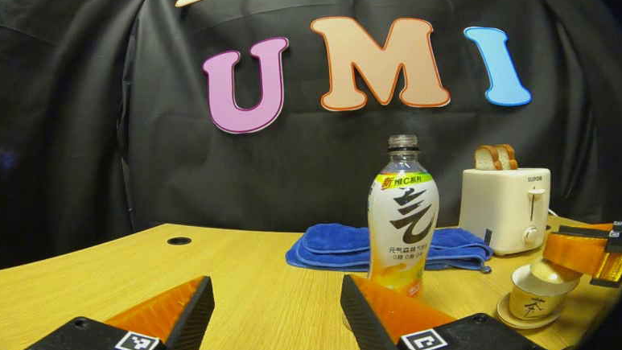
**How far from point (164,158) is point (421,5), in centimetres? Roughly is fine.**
About 109 centimetres.

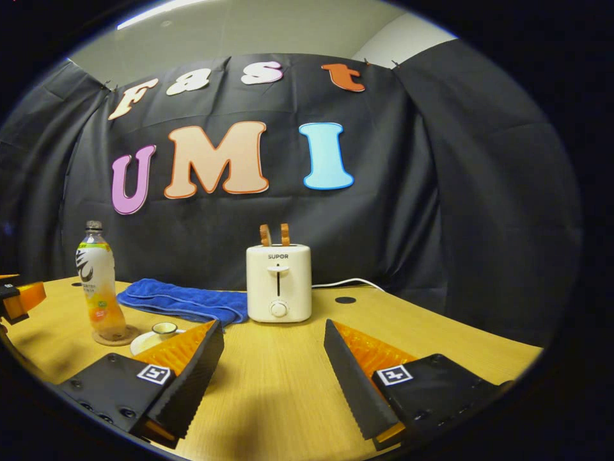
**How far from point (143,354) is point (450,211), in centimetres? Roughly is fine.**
About 87 centimetres.

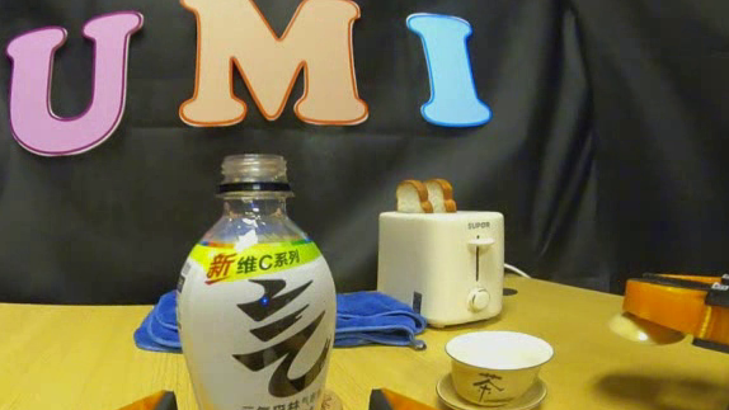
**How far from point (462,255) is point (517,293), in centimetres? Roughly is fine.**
About 31 centimetres.

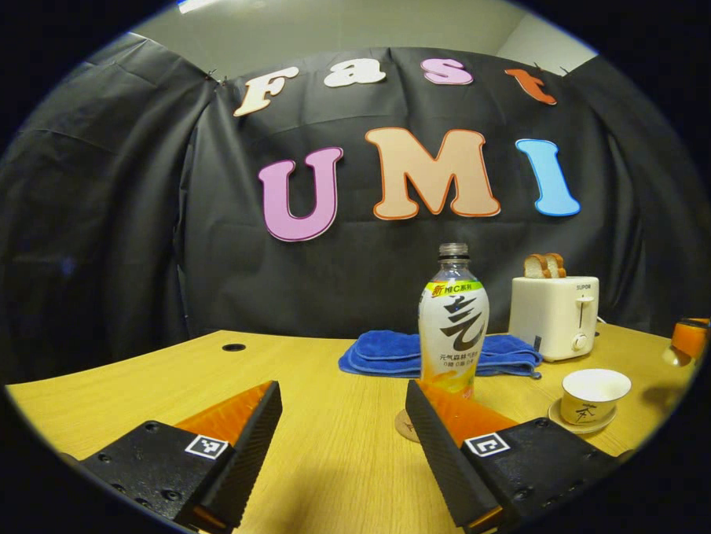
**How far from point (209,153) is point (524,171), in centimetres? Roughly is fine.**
About 119 centimetres.

